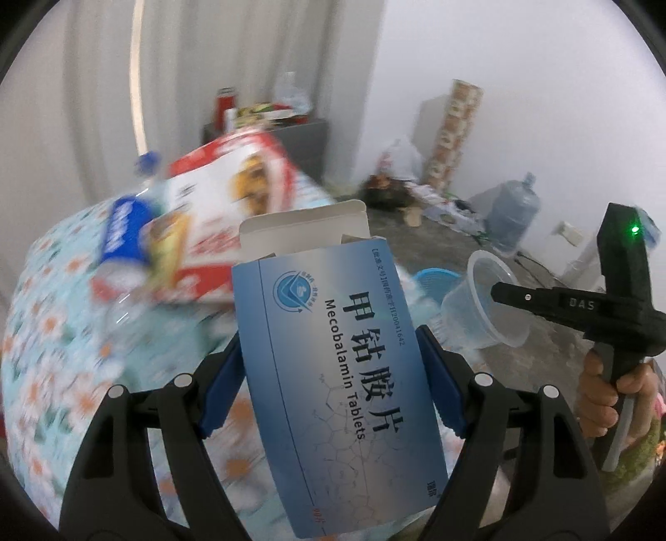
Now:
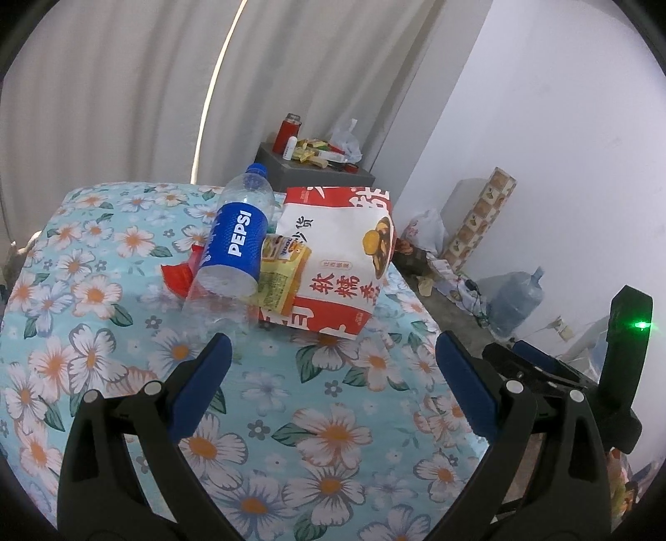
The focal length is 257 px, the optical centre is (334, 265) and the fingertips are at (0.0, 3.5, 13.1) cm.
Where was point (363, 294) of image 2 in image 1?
[236, 244]
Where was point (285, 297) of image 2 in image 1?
[171, 272]
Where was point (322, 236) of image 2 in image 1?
[200, 198]
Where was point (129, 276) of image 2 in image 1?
[72, 297]
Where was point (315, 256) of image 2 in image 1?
[195, 220]
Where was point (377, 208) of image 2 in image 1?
[242, 147]
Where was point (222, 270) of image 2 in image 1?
[112, 263]
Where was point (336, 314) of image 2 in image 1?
[217, 274]
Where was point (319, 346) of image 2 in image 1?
[221, 312]
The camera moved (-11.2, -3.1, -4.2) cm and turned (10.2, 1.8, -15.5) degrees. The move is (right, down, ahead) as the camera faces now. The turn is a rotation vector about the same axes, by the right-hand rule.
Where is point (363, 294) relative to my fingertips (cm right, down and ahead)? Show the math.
Same point in image 1: (236, 244)
Lens distortion: small
With the camera's turn undone = (236, 244) rotated by (-10.2, -1.8, 15.5) degrees = (231, 263)
Parallax in x = 231 - 363 = -132 px
Pixels from centre = 231 - 334 = -103 px
Depth = (focal length · move right - pixels from centre · move ahead) / parallax = (257 · (-11.2) - (-103) · (-4.2)) / (-132) = (-2878.4 - 432.6) / (-132) = -3311 / (-132) = 25.1 cm
Right of the camera = (x - centre x) · depth / focal length = (363 - 334) · 25.1 / 257 = 2.8 cm
Down from the camera = (y - centre y) · depth / focal length = (294 - 265) · 25.1 / 257 = 2.8 cm
Offset = (right, down, depth) - fingertips = (2.8, 2.8, 25.1) - (0.0, 3.5, 13.1) = (2.8, -0.7, 12.0) cm
Would closing now pinch that exact spot? no
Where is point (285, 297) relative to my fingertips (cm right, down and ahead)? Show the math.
Same point in image 1: (171, 272)
Lens distortion: too large to triangulate
Depth by eye ≈ 24.4 cm
Right of the camera = (x - centre x) · depth / focal length = (285 - 334) · 24.4 / 257 = -4.7 cm
Down from the camera = (y - centre y) · depth / focal length = (297 - 265) · 24.4 / 257 = 3.0 cm
Offset = (right, down, depth) - fingertips = (-4.7, 3.0, 24.4) - (0.0, 3.5, 13.1) = (-4.7, -0.5, 11.3) cm
Would closing now pinch that exact spot? no
